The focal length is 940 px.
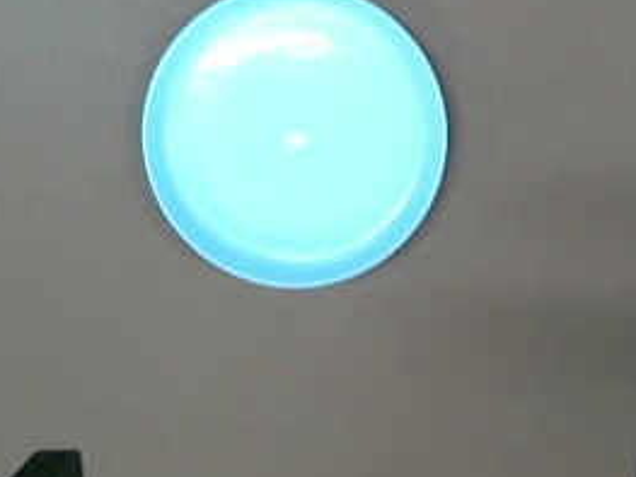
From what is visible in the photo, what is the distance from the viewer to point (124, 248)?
2.011 feet

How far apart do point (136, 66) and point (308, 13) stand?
0.373 ft

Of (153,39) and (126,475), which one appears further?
(126,475)

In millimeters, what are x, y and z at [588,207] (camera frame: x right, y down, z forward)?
(171, -20, 578)

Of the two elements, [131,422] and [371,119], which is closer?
[371,119]

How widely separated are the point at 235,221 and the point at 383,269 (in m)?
0.097

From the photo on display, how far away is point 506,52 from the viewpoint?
56.9 centimetres

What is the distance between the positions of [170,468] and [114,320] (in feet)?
0.334

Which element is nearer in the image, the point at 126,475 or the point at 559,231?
the point at 559,231

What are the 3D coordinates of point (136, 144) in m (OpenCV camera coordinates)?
(-0.113, -0.061, 0.603)

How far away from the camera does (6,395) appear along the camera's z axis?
636mm

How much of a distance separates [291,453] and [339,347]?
76 mm

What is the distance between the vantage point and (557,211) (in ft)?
1.904

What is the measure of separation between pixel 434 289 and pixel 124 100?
228 millimetres

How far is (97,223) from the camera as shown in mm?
613

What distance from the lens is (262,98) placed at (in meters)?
0.583

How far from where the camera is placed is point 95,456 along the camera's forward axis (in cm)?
63.5

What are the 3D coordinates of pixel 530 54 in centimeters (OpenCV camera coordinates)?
(13.3, -11.5, 56.8)

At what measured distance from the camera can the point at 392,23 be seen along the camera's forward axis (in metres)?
0.559

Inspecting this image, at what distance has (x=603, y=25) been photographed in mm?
560

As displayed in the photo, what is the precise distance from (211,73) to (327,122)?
0.078m
